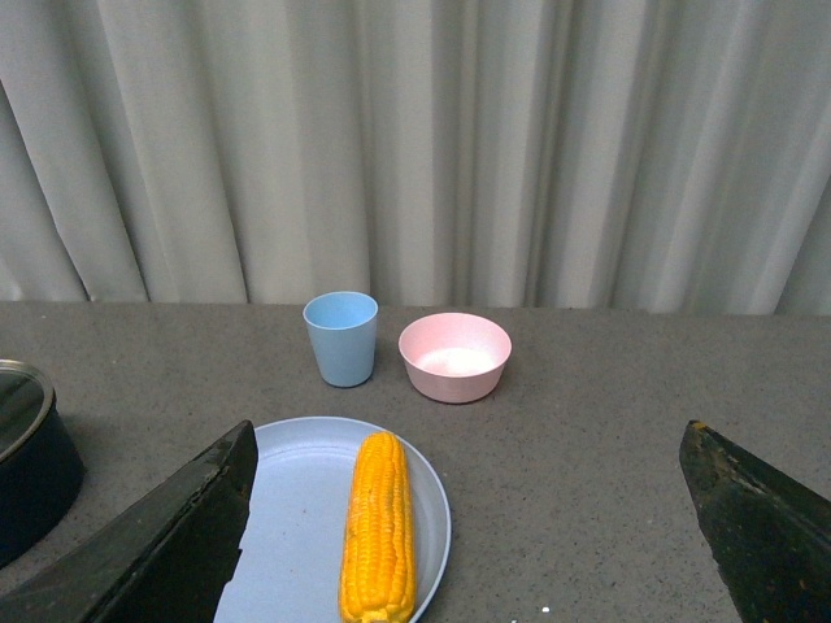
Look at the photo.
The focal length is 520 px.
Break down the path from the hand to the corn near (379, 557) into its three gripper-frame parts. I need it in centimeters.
3.1 to the left, 22.3 down, 12.9 forward
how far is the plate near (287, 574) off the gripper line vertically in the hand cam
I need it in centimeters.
27.2 down
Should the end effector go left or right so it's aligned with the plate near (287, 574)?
left
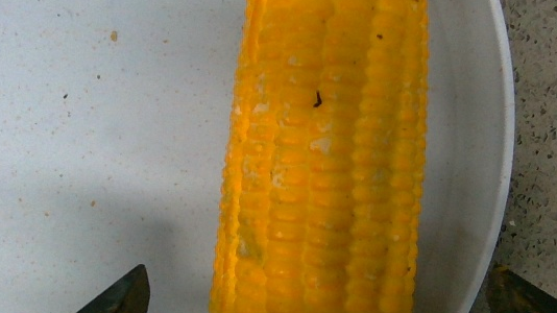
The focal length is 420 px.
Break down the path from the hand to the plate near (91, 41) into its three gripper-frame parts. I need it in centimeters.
6.4 to the left, 4.4 up, 5.5 forward
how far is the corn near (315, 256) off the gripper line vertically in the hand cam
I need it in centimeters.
1.6 up
